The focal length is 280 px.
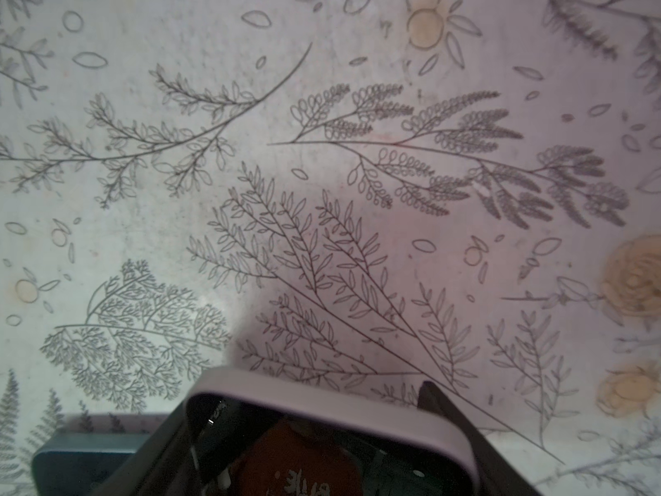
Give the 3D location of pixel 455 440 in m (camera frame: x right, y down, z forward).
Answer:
(0.028, 0.041, 0.065)

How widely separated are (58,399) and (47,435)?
0.71 inches

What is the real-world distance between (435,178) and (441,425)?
6.5 centimetres

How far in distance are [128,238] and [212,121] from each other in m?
0.05

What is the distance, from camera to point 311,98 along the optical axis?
87 mm

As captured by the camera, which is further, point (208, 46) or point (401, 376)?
point (401, 376)

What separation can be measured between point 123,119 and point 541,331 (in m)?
0.16

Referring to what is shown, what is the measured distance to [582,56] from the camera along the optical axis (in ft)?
0.28

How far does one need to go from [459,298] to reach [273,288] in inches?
2.54

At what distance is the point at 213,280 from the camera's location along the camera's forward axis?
0.10 m

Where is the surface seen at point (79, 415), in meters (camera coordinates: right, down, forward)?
(-0.103, 0.064, 0.110)

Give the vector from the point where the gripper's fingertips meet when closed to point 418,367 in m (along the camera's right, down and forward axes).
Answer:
(0.038, -0.008, 0.008)

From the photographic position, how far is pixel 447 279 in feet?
0.32

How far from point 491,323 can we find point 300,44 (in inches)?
4.22

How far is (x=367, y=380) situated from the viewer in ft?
0.34

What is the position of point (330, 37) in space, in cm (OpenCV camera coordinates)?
(0.0, -6.0, 8.4)

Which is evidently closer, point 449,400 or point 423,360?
point 449,400

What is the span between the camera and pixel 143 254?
0.10m

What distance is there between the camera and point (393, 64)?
8.5cm

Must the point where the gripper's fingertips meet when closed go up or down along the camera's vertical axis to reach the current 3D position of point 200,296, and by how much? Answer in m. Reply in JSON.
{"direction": "up", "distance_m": 0.032}

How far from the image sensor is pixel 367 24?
0.08m

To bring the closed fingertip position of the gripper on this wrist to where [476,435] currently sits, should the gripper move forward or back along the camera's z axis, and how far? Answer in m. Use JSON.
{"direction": "back", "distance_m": 0.025}

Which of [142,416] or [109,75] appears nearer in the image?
[109,75]

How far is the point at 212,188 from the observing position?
92 mm

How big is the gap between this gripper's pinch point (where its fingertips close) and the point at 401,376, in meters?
0.03
